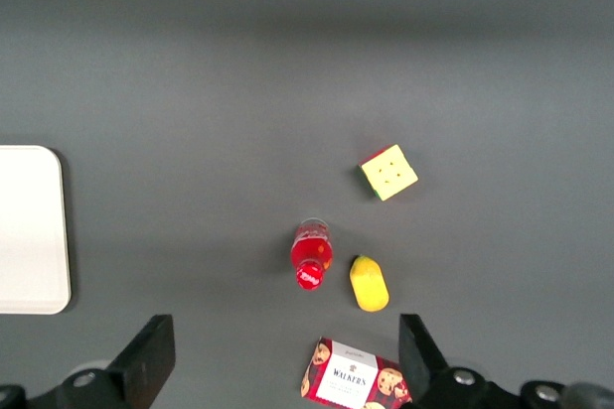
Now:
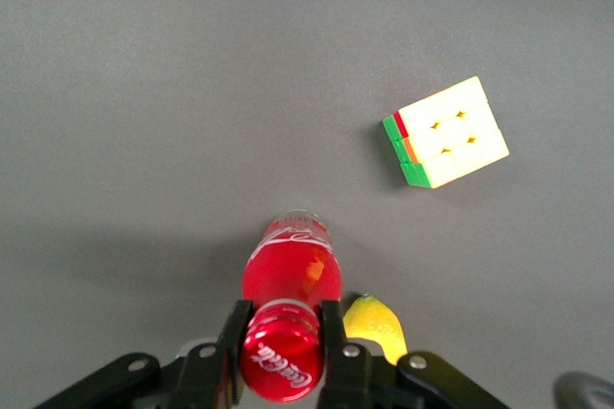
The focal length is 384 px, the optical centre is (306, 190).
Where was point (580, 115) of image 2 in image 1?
[465, 147]
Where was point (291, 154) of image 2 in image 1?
[311, 188]
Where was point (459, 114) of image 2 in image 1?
[391, 163]
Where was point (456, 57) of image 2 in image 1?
[392, 125]
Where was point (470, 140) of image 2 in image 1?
[398, 175]
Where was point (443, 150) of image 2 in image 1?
[385, 181]
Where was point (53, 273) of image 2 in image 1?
[195, 264]
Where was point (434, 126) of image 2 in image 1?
[379, 171]
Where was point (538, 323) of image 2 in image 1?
[456, 261]
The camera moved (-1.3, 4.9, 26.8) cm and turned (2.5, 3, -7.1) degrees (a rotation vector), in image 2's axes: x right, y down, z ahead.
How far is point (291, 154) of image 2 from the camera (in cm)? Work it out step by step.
In image 1: (311, 188)
Lens distortion: small
Without the rotation = (311, 188) rotated by (-2.5, -3, 7.1) degrees = (290, 204)
Disparity in y = 204 - 154 = 50 px
Pixels from centre = 204 - 190 = 14 px
Depth = (focal length · move down - pixels from centre · move ahead) / disparity = (384 · 4.9 - 14 · 26.8) / 50 = (1881.6 - 375.2) / 50 = 1506.4 / 50 = 30.1 cm
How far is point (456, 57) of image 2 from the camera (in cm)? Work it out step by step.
In image 1: (392, 125)
Lens distortion: small
Without the rotation = (392, 125) rotated by (-2.5, -3, 7.1) degrees = (377, 152)
Disparity in y = 152 - 57 = 95 px
Pixels from centre = 152 - 190 = -38 px
Depth = (focal length · move down - pixels from centre · move ahead) / disparity = (384 · 4.9 - (-38) · 26.8) / 95 = (1881.6 - (-1018.4)) / 95 = 2900 / 95 = 30.5 cm
